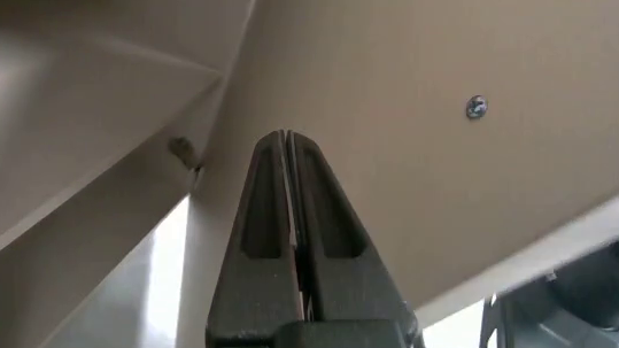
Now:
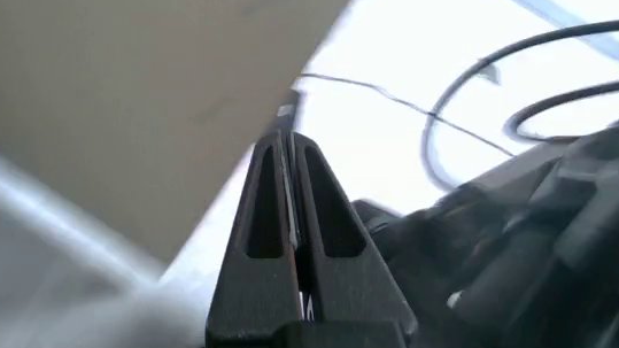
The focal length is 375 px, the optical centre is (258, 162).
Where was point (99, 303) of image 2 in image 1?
out of view
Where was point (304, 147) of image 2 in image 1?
on the gripper
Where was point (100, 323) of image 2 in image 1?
out of view
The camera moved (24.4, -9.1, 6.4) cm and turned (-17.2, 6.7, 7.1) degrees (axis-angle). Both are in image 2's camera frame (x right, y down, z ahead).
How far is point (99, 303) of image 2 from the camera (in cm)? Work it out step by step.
In image 1: out of view, so can't triangulate
Depth by eye ≈ 68.0 cm
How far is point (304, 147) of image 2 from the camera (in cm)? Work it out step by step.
In image 1: it moves with the camera, so can't triangulate
Depth by eye ≈ 10.5 cm
